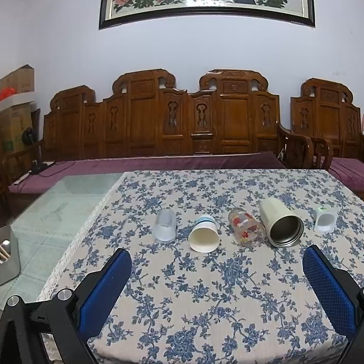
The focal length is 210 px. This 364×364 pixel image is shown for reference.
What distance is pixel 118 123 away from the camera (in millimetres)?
1627

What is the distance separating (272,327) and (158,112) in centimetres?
155.1

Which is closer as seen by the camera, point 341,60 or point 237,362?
point 237,362

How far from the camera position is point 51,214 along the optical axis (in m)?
0.693

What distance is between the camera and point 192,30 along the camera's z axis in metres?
1.358

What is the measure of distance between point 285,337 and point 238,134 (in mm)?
1434

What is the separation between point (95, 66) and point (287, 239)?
1876mm

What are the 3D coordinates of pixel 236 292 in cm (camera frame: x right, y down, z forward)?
(9.9, 21.4, 36.5)

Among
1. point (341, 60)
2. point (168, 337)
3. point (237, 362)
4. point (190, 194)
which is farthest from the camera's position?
point (341, 60)

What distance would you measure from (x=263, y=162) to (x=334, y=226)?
907 millimetres

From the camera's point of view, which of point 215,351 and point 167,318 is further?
point 167,318

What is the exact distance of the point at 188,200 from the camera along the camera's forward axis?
2.339 feet

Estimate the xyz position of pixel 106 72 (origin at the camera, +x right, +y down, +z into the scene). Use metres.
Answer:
(-0.674, -0.915, 1.556)

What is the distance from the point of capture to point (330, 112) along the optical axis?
1.367 metres

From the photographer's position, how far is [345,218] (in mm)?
520

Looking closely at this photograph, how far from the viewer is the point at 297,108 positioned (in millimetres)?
1426

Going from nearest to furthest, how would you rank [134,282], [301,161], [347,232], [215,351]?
[215,351] < [134,282] < [347,232] < [301,161]

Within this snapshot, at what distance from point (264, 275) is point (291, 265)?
0.239 feet

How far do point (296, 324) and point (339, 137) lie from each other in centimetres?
168.6

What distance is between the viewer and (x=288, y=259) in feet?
1.381

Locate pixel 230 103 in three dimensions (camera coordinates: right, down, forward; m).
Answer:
(0.353, -0.596, 1.492)

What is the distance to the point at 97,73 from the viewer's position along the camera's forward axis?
5.136 feet

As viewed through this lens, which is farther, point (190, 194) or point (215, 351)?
point (190, 194)
